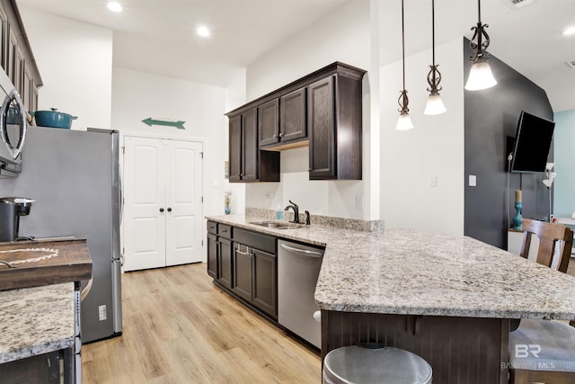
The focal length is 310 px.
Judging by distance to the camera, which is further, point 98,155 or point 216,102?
point 216,102

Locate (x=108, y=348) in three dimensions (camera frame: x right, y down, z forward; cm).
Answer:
(-143, 125, 248)

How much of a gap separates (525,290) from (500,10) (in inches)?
120

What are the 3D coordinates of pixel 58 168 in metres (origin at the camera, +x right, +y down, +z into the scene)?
(-1.76, -0.18, 2.39)

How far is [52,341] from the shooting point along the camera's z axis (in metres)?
0.75

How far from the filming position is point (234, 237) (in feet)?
11.1

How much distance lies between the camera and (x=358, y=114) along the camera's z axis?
2816 mm

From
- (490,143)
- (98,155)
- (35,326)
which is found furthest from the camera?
(490,143)

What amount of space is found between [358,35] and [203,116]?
129 inches

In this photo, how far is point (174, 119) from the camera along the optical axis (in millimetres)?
5062

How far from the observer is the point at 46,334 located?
778 mm

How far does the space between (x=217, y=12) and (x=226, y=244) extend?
8.10 ft

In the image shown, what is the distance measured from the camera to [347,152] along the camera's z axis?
2.74m

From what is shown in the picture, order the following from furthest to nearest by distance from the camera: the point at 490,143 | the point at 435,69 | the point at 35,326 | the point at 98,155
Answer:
the point at 490,143 → the point at 98,155 → the point at 435,69 → the point at 35,326

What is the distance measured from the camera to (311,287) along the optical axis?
234cm

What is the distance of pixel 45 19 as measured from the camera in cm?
320

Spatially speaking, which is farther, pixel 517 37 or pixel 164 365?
pixel 517 37

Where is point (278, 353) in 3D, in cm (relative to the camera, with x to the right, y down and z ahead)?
(-7, 124, 238)

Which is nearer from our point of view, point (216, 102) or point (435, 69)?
point (435, 69)

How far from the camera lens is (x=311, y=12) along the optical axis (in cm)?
317

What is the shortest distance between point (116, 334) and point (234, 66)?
371cm

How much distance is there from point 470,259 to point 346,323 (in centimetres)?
83

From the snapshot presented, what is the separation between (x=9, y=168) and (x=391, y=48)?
12.7 ft
